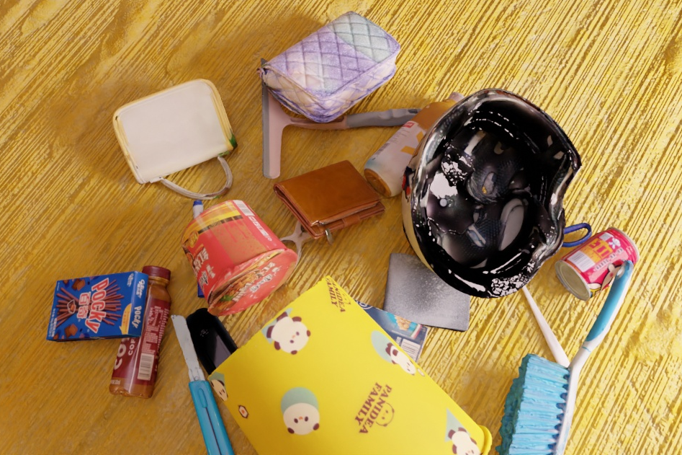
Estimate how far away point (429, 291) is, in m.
0.918
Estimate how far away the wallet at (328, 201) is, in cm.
93.8
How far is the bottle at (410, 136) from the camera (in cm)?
98.0
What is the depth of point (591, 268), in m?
0.873
